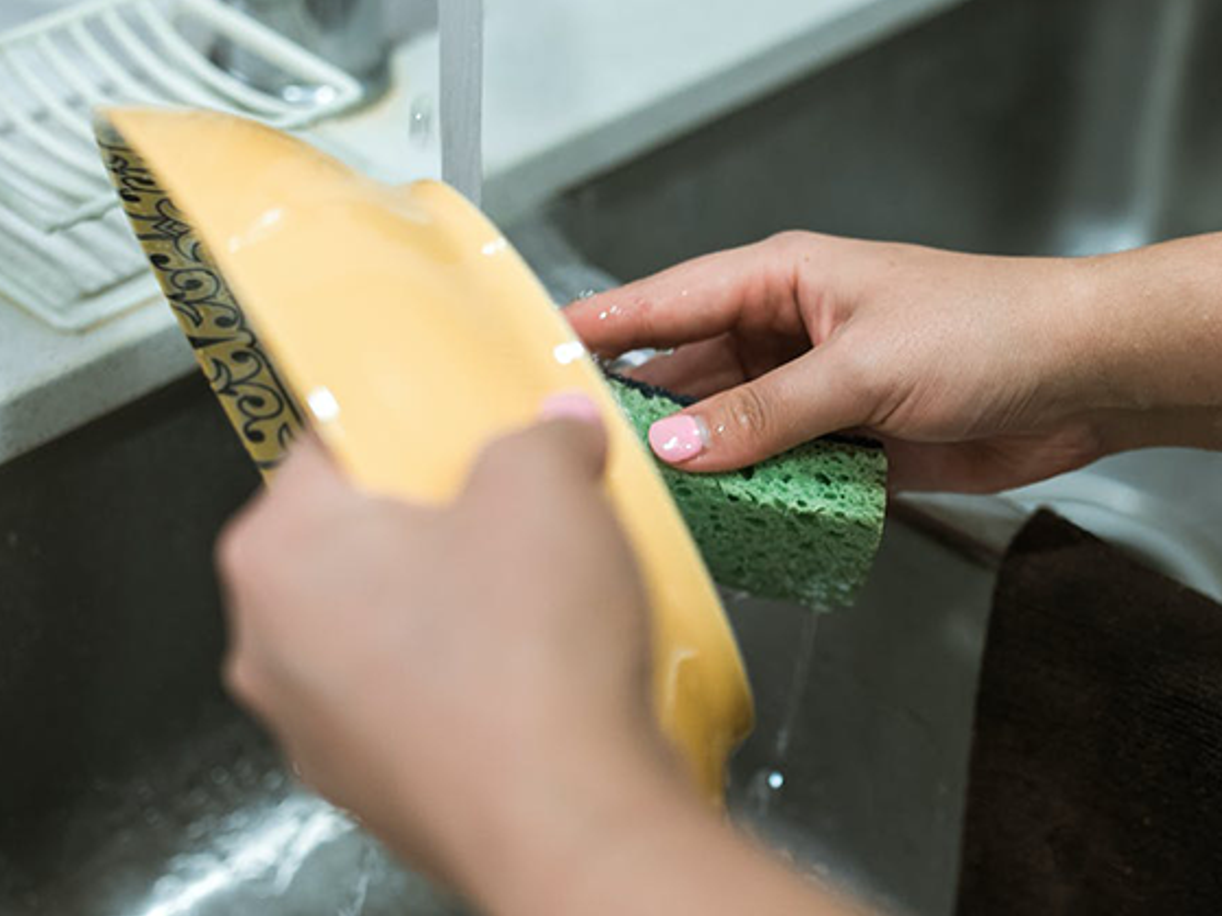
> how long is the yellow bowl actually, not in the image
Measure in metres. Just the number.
0.200
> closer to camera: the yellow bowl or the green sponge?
yellow bowl
